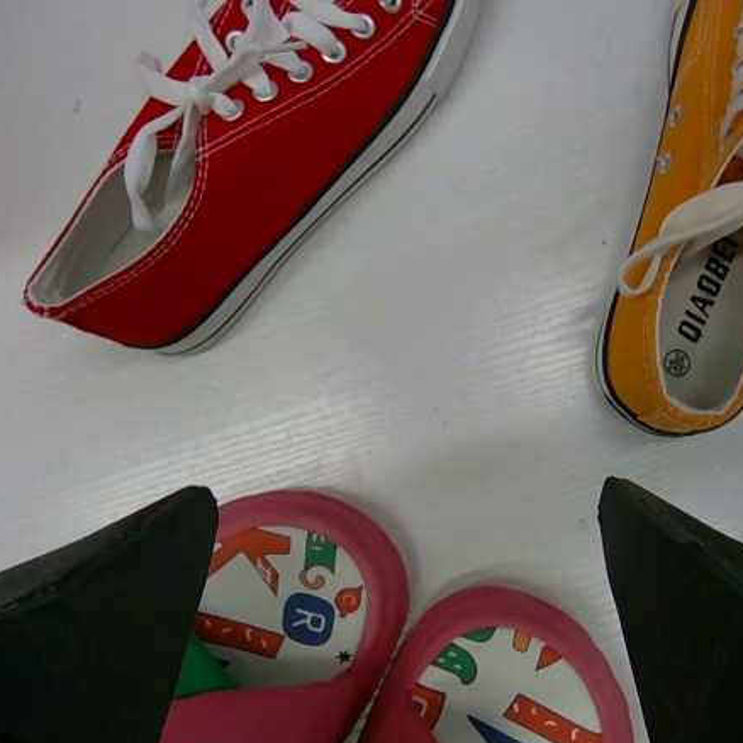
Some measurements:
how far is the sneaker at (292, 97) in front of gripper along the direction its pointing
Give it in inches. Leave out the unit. 7.0
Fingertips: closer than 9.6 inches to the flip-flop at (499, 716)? Yes.
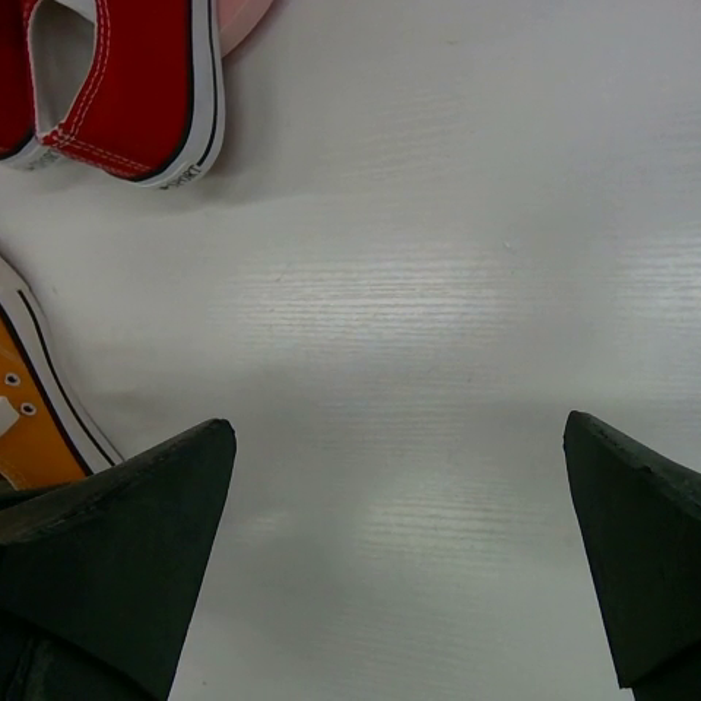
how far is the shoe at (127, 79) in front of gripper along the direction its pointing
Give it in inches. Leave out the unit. 6.3
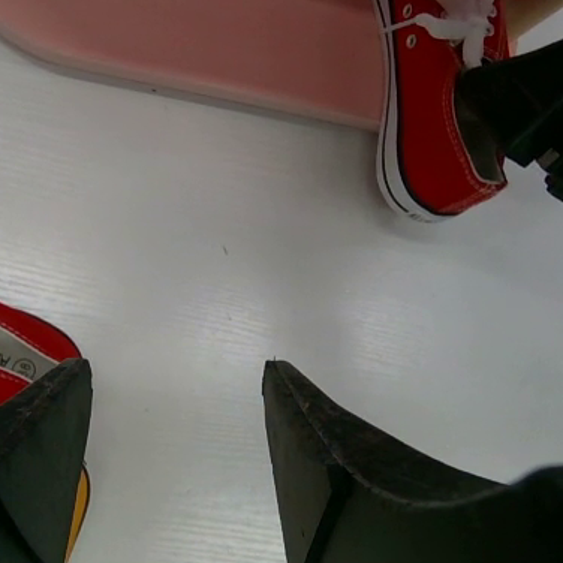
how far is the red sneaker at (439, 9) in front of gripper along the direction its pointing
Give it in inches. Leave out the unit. 10.5
